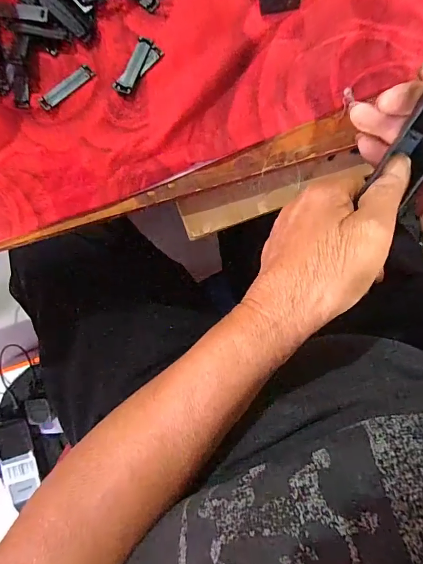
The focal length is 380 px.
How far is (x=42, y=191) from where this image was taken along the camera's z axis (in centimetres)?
28.5

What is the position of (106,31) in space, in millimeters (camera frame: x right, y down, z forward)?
(-79, -188, 287)

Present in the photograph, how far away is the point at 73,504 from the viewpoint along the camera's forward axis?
7.76 inches

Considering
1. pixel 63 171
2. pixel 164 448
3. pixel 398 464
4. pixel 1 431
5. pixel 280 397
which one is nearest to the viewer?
pixel 398 464

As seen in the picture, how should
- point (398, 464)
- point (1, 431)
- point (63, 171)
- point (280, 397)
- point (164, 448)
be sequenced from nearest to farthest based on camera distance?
point (398, 464), point (164, 448), point (280, 397), point (63, 171), point (1, 431)

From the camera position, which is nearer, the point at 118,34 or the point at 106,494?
the point at 106,494

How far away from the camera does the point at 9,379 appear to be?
0.646 m

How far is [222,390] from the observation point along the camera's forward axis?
200 mm

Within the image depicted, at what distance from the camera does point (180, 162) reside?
29.1 centimetres

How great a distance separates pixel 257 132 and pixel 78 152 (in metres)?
0.137

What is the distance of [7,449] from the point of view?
0.600 m

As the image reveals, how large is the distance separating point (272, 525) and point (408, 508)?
57 millimetres

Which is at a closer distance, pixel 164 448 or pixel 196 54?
pixel 164 448

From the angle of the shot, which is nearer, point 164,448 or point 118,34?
point 164,448

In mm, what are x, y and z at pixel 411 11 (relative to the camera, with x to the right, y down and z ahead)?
(155, -210, 296)

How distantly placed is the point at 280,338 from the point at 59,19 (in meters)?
0.279

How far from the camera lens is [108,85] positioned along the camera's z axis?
289 mm

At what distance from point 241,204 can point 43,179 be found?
0.505 ft

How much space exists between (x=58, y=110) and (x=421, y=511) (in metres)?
0.327

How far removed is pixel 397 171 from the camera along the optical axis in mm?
222

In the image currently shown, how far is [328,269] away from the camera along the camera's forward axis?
0.199 metres

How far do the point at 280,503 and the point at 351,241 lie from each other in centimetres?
13.2

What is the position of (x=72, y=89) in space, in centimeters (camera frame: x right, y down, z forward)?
(-10.4, -14.5, 28.6)
